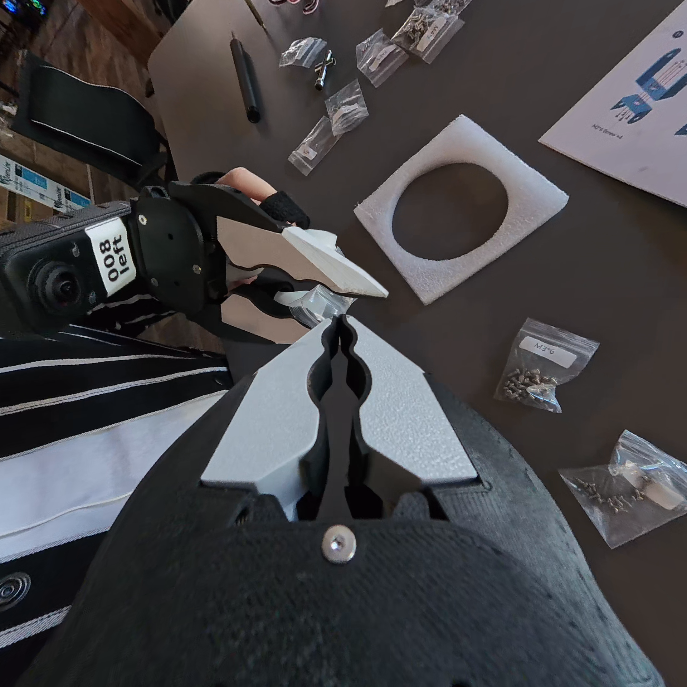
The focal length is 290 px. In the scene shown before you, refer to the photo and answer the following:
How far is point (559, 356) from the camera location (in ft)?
0.588

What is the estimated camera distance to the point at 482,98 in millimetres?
247

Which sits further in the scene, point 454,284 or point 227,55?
point 227,55

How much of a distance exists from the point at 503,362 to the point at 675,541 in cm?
12.3

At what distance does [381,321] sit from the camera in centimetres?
25.0

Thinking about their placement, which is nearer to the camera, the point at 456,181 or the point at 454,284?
the point at 454,284

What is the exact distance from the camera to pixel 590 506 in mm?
169

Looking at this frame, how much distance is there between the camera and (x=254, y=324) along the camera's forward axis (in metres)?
0.185

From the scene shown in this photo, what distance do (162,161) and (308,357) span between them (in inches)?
67.00

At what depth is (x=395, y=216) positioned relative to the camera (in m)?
0.262

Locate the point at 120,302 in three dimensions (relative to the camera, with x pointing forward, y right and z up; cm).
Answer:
(28.9, -22.4, 4.1)

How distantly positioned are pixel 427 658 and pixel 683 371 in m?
0.223

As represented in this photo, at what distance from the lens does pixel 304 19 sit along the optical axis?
370 millimetres

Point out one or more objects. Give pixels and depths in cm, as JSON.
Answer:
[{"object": "black screwdriver", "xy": [243, 78], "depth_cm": 38.0}, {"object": "bag", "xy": [319, 302], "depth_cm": 15.8}, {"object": "white foam square", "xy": [375, 230], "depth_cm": 25.5}]

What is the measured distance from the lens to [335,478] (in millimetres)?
243

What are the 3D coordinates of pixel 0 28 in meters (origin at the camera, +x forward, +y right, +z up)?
(4.395, -5.224, 4.804)

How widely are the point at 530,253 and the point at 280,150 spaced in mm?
303

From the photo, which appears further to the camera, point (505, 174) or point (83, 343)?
point (83, 343)
